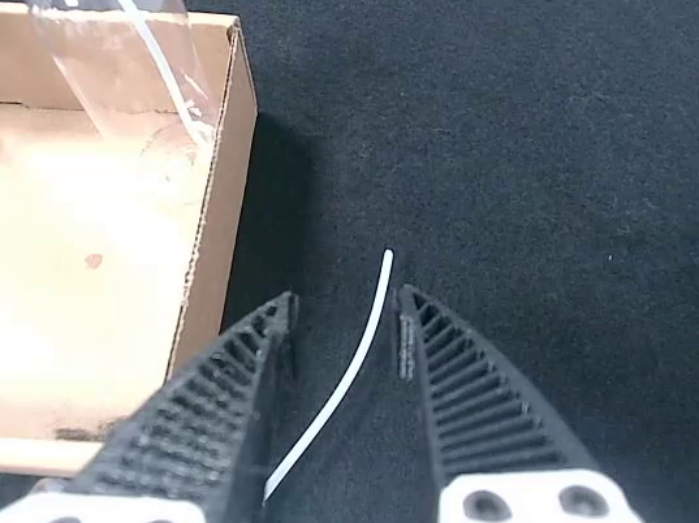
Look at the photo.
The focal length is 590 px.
> From this vantage point, how far off is the thin white dip tube at (340, 388)? Give it in m.
0.200 m.
> When you look at this photo, can you tell me which of the two, the surface at (168, 60) or the surface at (457, 472), is positioned farther away from the camera that took it?
The surface at (168, 60).
> Let me know the depth of the surface at (569, 238). Give it in m.
0.219 m.
> I'd like the distance from the camera to the surface at (132, 337). Give it in m.
0.211 m.
> Is the surface at (599, 240) in excess of 0.12 m from the lens? Write 1 for yes and 0 for no.
1
> distance from camera to the surface at (682, 341)? Give it in m.
0.202 m.
